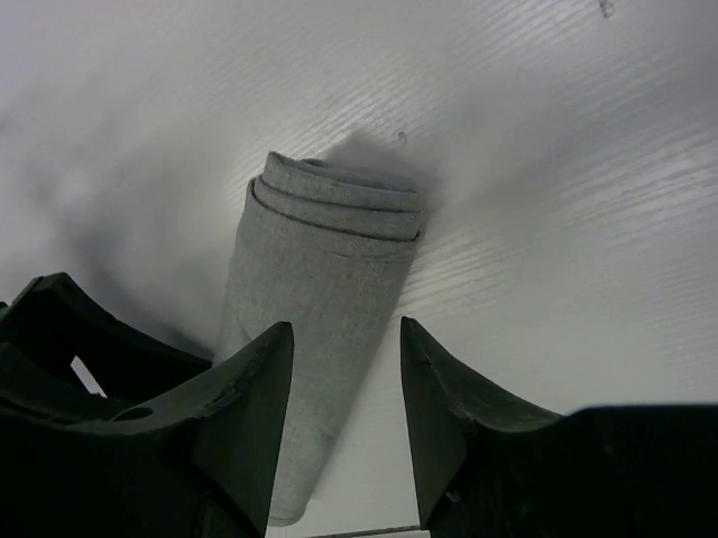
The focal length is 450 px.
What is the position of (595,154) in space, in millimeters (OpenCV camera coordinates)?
(99, -50, 186)

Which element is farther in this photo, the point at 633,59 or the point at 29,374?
the point at 29,374

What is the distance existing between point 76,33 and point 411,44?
0.18m

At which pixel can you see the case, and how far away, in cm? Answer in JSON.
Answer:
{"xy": [327, 281], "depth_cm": 22.2}

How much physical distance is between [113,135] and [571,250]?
25.6 centimetres

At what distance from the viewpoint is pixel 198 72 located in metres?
0.23

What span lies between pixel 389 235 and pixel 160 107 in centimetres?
14.6

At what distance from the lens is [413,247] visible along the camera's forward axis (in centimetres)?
21.4

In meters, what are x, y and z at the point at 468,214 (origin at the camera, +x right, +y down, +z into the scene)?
(0.051, -0.028, 0.213)

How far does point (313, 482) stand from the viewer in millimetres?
295

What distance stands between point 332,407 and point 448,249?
0.400 feet

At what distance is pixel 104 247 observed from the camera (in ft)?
0.96

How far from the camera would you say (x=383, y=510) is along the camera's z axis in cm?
31.6

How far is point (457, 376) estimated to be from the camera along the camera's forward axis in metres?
0.10

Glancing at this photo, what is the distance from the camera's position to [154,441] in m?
0.04

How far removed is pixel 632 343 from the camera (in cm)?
21.4

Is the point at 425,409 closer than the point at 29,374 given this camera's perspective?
Yes
